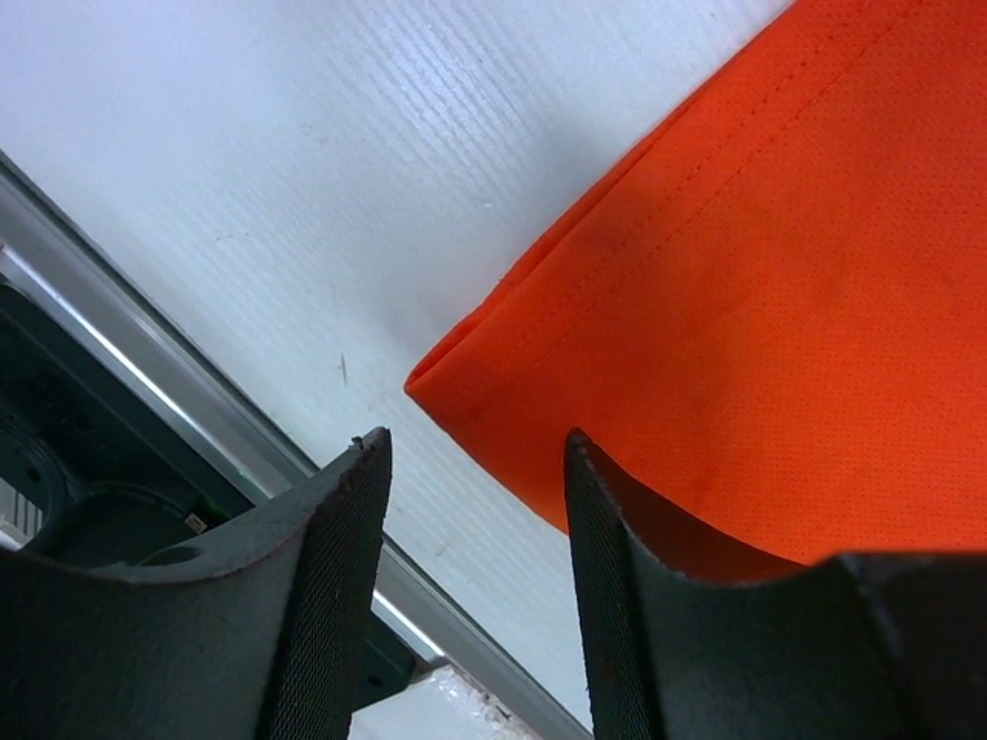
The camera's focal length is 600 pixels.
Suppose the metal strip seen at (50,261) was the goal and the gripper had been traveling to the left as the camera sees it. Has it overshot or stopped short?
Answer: stopped short
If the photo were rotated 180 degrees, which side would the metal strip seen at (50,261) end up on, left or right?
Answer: right
